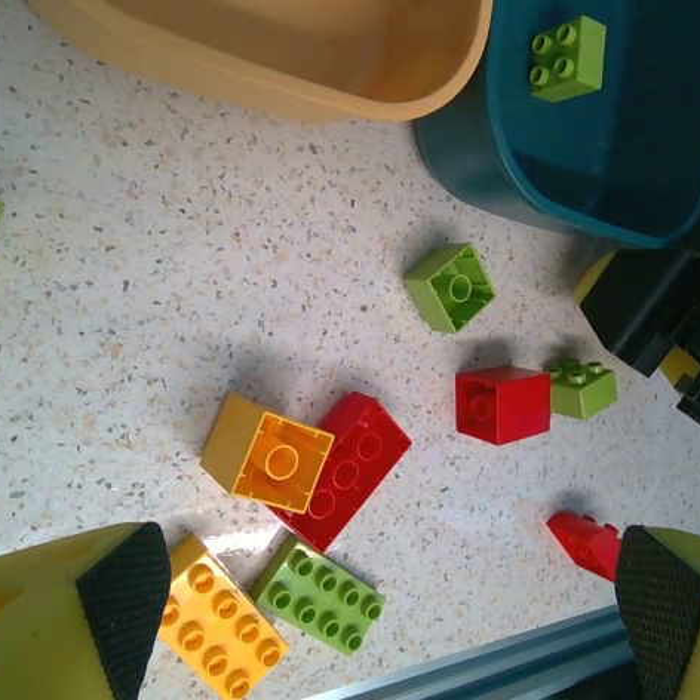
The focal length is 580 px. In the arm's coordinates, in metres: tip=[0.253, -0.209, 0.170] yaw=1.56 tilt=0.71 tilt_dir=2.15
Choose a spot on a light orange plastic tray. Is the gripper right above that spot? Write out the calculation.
Light orange plastic tray: at (300, 54)
Spot straight below the gripper: (153, 397)
Error right in the image ≈ 0.062 m
Error up in the image ≈ 0.139 m
Image right, in the arm's axes = (cos(yaw), sin(yaw)) = (cos(1.56), sin(1.56)) = (0.011, 1.000)
Image up, in the arm's axes = (-sin(yaw), cos(yaw)) = (-1.000, 0.011)
Move = error right × image right + error up × image up = 0.062 × (0.011, 1.000) + 0.139 × (-1.000, 0.011) = (-0.138, 0.064) m
Target = tip + move = (0.253, -0.209) + (-0.138, 0.064) = (0.115, -0.145) m
Length of the move = √((-0.138)² + 0.064²) = 0.152 m
Lined up (within 0.02 m)? 0.152 ≥ 0.02, so no
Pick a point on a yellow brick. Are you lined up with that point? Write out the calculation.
Yellow brick: at (211, 625)
Spot straight below the gripper: (153, 397)
Error right in the image ≈ 0.014 m
Error up in the image ≈ -0.089 m
Image right, in the arm's axes = (cos(yaw), sin(yaw)) = (cos(1.56), sin(1.56)) = (0.011, 1.000)
Image up, in the arm's axes = (-sin(yaw), cos(yaw)) = (-1.000, 0.011)
Move = error right × image right + error up × image up = 0.014 × (0.011, 1.000) + (-0.089) × (-1.000, 0.011) = (0.089, 0.013) m
Target = tip + move = (0.253, -0.209) + (0.089, 0.013) = (0.342, -0.196) m
Length of the move = √(0.089² + 0.013²) = 0.090 m
Lined up (within 0.02 m)? 0.090 ≥ 0.02, so no
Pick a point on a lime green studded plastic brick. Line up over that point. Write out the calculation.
Lime green studded plastic brick: at (303, 588)
Spot straight below the gripper: (153, 397)
Error right in the image ≈ 0.058 m
Error up in the image ≈ -0.090 m
Image right, in the arm's axes = (cos(yaw), sin(yaw)) = (cos(1.56), sin(1.56)) = (0.011, 1.000)
Image up, in the arm's axes = (-sin(yaw), cos(yaw)) = (-1.000, 0.011)
Move = error right × image right + error up × image up = 0.058 × (0.011, 1.000) + (-0.090) × (-1.000, 0.011) = (0.091, 0.057) m
Target = tip + move = (0.253, -0.209) + (0.091, 0.057) = (0.344, -0.152) m
Length of the move = √(0.091² + 0.057²) = 0.107 m
Lined up before moving (within 0.02 m)? 0.107 ≥ 0.02, so no
